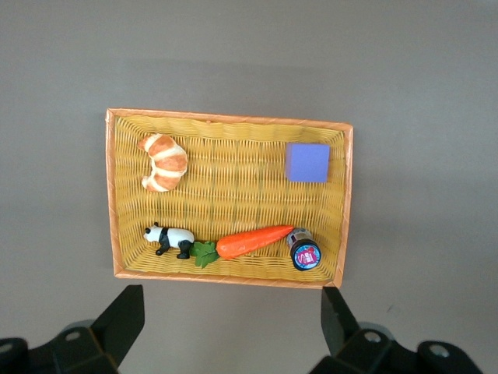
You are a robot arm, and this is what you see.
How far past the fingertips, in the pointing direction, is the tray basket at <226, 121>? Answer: 33 centimetres
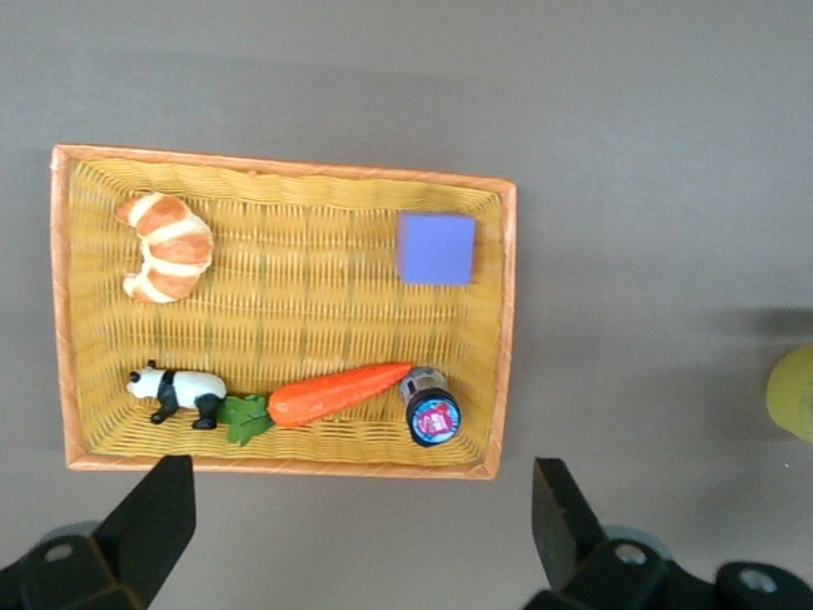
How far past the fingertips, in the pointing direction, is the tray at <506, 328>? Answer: 36 centimetres
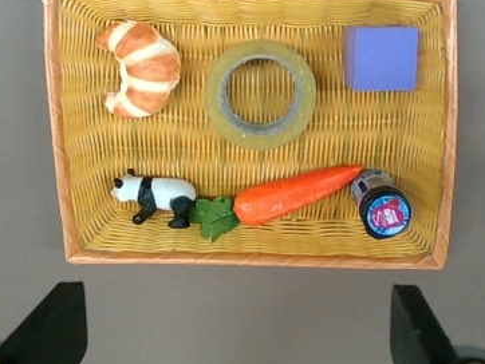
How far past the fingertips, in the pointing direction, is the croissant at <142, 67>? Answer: 35 centimetres
